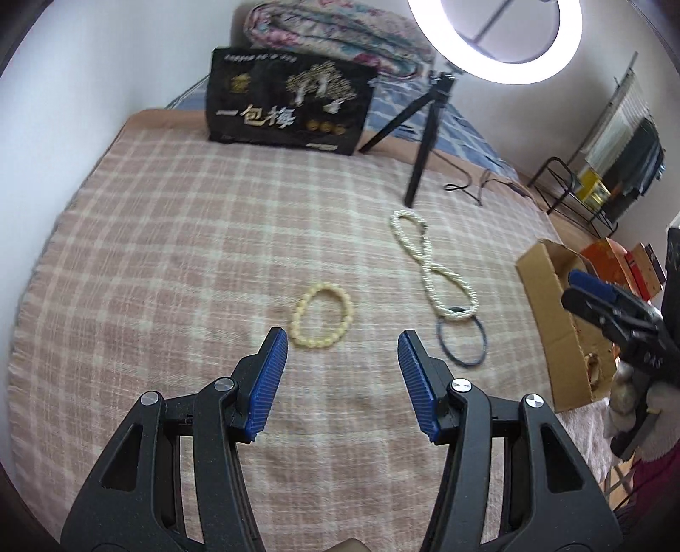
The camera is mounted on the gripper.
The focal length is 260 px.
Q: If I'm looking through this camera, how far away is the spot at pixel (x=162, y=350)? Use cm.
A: 16.4 cm
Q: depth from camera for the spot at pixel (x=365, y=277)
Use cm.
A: 26.3 cm
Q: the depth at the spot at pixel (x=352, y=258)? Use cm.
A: 27.1 cm
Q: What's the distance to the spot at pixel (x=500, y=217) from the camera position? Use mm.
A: 434 mm
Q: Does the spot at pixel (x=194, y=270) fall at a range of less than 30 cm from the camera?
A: yes
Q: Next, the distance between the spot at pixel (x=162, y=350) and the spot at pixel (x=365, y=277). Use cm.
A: 20.0 cm
